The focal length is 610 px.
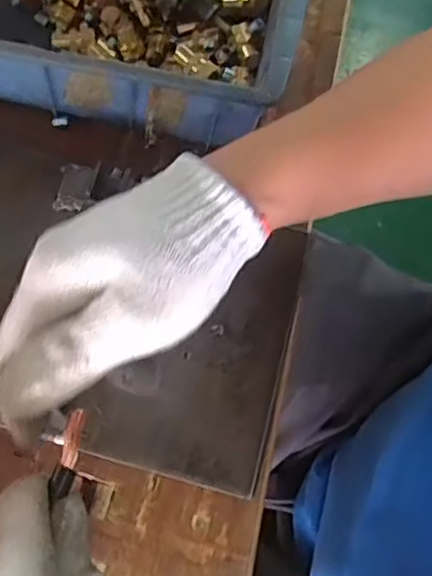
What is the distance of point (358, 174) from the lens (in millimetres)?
305

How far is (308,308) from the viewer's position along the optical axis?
51.4 centimetres

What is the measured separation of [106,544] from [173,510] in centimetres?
4.3

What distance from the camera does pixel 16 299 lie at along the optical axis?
0.859ft

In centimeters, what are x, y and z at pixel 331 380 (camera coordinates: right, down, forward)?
(9.1, 7.4, 52.1)

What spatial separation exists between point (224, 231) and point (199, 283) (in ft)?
0.082

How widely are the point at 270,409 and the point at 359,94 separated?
0.609ft

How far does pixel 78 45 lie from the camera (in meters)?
0.429

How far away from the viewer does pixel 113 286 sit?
24.8 cm

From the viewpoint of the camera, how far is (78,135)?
0.426 m

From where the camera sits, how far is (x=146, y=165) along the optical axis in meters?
0.435

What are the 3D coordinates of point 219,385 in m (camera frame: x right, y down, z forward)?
(0.000, 0.058, 0.372)

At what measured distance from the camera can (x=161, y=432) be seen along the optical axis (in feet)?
1.190

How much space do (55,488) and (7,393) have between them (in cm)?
4.9

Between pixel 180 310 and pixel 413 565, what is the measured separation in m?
0.194

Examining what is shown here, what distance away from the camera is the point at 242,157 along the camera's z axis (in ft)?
0.915

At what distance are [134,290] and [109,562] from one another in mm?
189

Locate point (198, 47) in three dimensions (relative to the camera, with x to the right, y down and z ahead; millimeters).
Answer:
(-14, -173, 436)
